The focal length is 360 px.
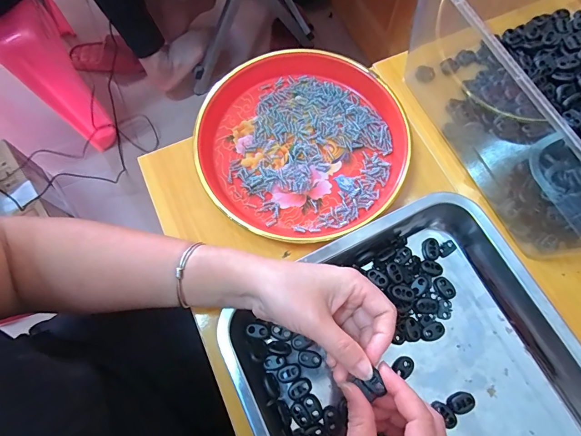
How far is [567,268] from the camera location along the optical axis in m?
0.369

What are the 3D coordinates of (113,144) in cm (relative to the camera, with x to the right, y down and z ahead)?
(-47.5, -19.7, 97.8)

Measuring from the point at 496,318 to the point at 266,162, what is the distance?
0.276 m

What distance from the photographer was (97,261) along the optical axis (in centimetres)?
27.8

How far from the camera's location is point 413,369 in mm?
327

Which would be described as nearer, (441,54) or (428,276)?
(428,276)

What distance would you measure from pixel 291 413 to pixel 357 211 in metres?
0.198

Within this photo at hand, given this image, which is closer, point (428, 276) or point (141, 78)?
point (428, 276)

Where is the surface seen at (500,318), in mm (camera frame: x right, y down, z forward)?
(199, 95, 345)

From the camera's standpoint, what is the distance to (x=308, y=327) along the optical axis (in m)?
0.259

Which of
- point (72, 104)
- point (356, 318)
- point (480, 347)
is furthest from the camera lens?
point (72, 104)

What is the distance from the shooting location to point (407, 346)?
0.338 metres

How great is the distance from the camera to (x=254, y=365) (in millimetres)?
324

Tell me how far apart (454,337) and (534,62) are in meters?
0.343

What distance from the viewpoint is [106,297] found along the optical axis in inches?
11.37

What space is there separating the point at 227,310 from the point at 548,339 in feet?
0.921

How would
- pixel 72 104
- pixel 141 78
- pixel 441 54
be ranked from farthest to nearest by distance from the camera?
pixel 141 78 → pixel 72 104 → pixel 441 54

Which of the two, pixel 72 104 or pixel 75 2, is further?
pixel 75 2

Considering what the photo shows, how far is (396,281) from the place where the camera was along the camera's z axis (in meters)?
0.345

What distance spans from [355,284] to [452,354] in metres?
0.138

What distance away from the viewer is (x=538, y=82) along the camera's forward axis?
410 mm

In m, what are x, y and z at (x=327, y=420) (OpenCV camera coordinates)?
(0.032, 0.177, 0.318)

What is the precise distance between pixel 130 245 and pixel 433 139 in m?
0.338
